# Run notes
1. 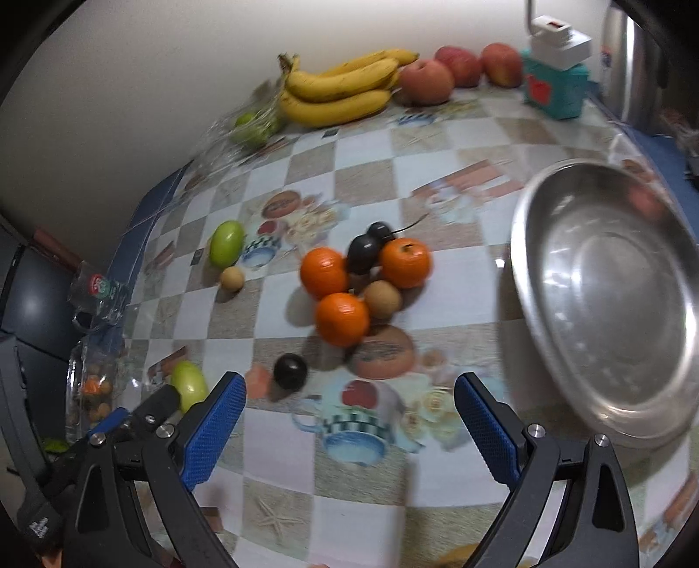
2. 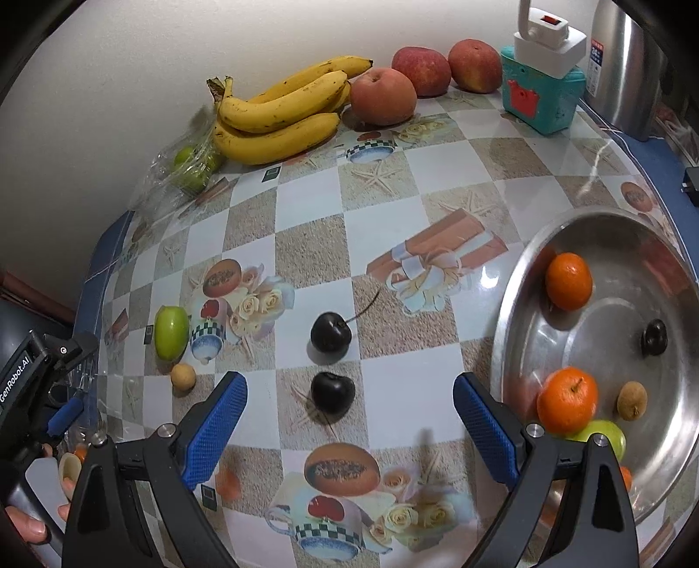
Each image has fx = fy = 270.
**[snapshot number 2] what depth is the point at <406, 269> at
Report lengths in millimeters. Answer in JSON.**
{"value_mm": 186}

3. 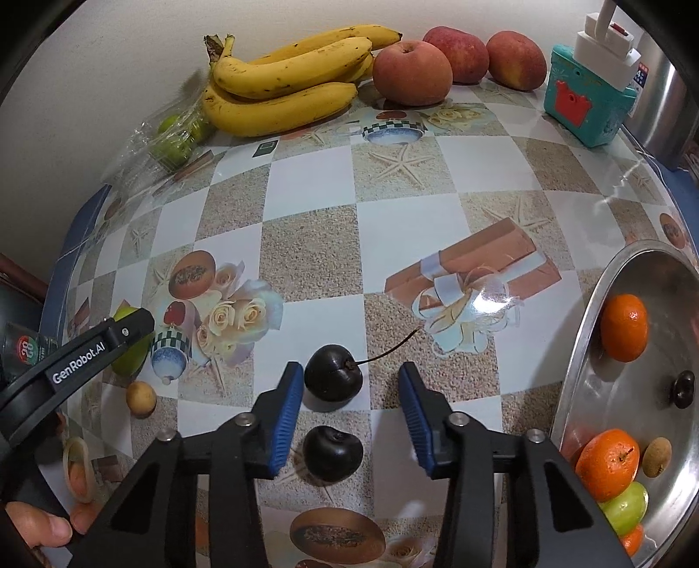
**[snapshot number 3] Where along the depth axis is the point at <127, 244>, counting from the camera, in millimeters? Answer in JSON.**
{"value_mm": 218}

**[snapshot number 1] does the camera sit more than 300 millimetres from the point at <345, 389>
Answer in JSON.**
{"value": false}

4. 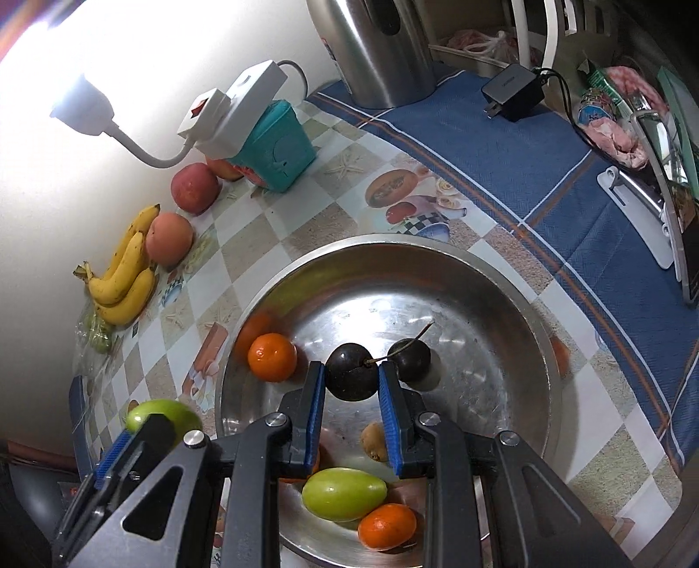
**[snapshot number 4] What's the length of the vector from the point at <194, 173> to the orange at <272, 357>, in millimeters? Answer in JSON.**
{"value_mm": 293}

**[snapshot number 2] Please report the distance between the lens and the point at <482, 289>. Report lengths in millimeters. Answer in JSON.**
{"value_mm": 164}

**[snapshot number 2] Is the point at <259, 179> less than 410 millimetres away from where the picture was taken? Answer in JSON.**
{"value": true}

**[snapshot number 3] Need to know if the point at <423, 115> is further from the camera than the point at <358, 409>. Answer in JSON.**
{"value": true}

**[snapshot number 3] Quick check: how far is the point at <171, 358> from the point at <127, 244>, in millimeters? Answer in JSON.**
{"value_mm": 168}

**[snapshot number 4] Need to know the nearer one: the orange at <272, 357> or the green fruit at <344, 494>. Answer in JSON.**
{"value": "green fruit"}

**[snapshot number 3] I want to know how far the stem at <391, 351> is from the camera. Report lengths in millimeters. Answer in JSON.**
{"value_mm": 131}

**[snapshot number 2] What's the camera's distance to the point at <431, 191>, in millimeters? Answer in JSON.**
{"value_mm": 200}

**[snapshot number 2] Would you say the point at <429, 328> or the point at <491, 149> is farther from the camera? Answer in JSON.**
{"value": "point at <491, 149>"}

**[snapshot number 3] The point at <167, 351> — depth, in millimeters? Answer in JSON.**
{"value_mm": 163}

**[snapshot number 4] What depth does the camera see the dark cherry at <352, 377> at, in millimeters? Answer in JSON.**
{"value_mm": 114}

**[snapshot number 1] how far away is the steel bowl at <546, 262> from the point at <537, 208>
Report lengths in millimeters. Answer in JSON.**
{"value_mm": 42}

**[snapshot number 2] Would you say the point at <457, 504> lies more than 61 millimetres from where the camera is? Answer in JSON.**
{"value": true}

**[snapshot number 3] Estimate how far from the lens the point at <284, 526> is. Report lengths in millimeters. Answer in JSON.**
{"value_mm": 108}

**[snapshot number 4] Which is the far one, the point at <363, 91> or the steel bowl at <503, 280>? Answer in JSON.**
{"value": "point at <363, 91>"}

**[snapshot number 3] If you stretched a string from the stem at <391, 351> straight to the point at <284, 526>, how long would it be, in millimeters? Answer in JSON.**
{"value_mm": 120}

